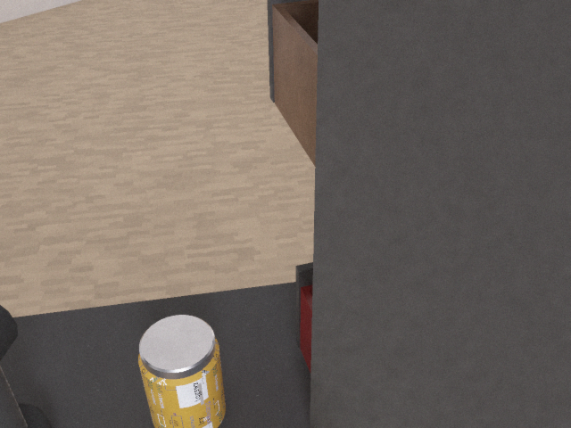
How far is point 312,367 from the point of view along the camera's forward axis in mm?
639

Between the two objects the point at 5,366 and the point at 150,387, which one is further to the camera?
the point at 5,366

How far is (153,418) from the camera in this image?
70.2 cm

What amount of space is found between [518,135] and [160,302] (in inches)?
28.80

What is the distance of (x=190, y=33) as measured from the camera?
3573 millimetres

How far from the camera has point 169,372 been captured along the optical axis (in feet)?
2.074

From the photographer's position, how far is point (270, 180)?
2327 mm

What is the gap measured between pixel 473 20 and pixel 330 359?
1.256 ft

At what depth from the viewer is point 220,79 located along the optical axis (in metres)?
3.056

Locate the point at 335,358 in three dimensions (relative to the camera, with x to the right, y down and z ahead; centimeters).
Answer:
(4.5, 12.9, 54.4)

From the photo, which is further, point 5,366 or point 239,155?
point 239,155

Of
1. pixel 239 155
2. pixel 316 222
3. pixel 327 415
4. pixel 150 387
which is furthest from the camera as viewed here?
pixel 239 155

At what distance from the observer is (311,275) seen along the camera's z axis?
0.726 m

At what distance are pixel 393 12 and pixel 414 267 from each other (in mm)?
138

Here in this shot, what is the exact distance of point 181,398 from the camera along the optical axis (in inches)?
25.71

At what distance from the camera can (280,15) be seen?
1.965 ft

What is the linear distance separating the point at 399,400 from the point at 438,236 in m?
0.151

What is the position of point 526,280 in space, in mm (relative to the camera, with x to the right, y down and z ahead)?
(96, 26, 243)

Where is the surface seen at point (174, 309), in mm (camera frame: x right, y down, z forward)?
(-160, 138, 879)

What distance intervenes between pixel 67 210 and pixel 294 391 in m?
1.646

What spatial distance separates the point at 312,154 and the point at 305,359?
1.032 feet

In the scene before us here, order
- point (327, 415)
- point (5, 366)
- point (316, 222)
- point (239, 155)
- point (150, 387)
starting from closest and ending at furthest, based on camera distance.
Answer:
point (316, 222) → point (327, 415) → point (150, 387) → point (5, 366) → point (239, 155)

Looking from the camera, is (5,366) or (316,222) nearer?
(316,222)
